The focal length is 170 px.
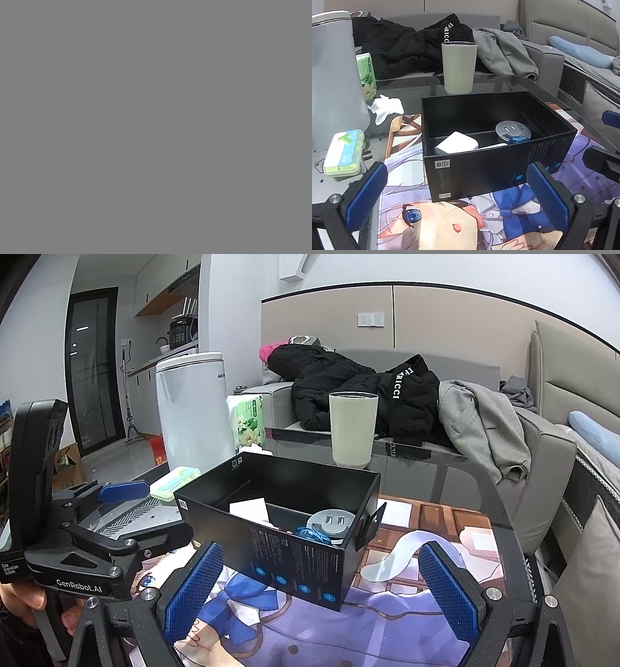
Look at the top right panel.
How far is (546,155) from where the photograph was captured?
17.2cm

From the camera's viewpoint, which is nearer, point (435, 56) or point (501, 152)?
point (501, 152)

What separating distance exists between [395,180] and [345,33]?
9.27 inches

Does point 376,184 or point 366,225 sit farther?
point 366,225

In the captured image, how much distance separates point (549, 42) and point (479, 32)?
849 mm

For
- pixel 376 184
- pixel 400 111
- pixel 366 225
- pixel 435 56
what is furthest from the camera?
pixel 435 56

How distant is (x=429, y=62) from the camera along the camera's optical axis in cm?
78.3

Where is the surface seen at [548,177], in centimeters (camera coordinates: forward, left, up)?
(8.8, -5.0, -3.2)

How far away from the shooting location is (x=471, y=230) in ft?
0.473

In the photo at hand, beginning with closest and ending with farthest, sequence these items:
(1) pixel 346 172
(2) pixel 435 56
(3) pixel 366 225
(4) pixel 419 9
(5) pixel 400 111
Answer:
(3) pixel 366 225 < (1) pixel 346 172 < (5) pixel 400 111 < (2) pixel 435 56 < (4) pixel 419 9

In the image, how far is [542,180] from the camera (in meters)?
0.089

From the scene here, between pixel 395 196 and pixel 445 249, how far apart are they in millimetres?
84

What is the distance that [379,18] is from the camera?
1074 mm

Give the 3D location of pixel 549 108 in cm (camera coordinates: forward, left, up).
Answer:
(21.4, -11.9, 2.2)

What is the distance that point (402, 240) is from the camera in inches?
4.97

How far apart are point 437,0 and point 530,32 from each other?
2.831 ft

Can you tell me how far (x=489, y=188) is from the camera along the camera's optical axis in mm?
177

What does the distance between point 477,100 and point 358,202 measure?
0.206 metres

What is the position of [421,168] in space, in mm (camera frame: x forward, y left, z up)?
(211, 58, -58)

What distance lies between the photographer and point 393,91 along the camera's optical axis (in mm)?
433

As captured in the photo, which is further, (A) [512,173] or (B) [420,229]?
(A) [512,173]

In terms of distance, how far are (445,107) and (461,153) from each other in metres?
0.115

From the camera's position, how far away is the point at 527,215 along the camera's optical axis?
0.515 feet
